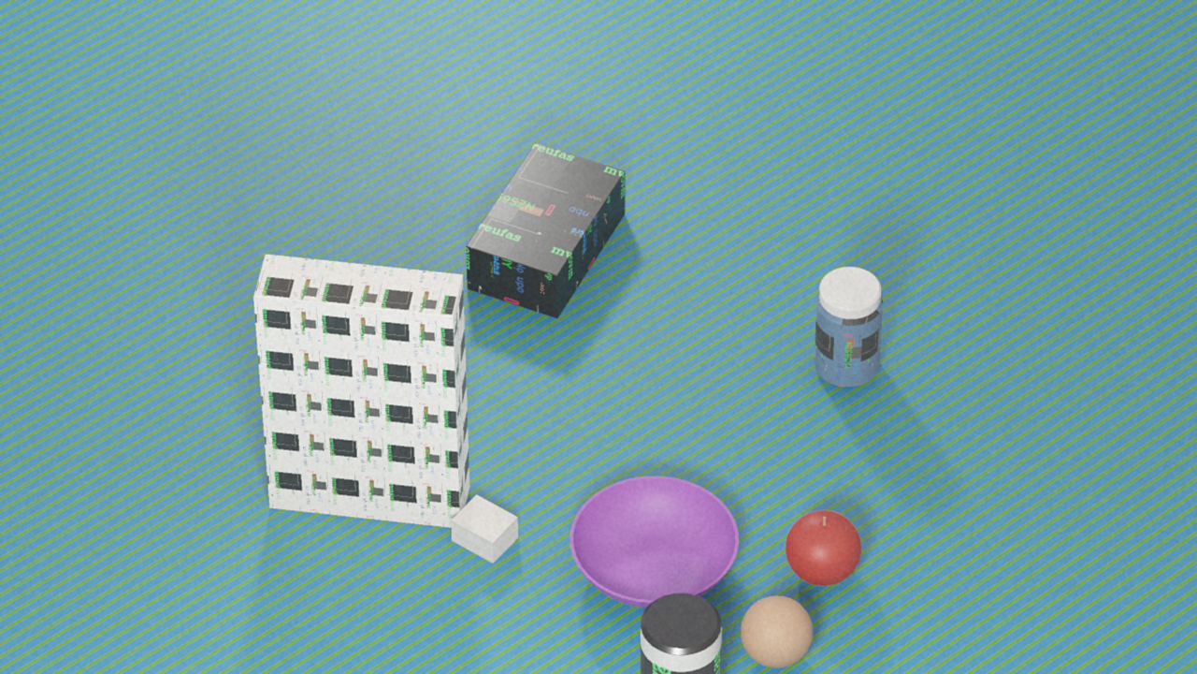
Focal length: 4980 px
What distance separates the spot at pixel [685, 186] from the camera?

Approx. 507cm

Find the depth of the bowl near [654, 539].

Approx. 473cm

is the camera less than 300cm away from the block near [484, 529]
Answer yes or no.

No

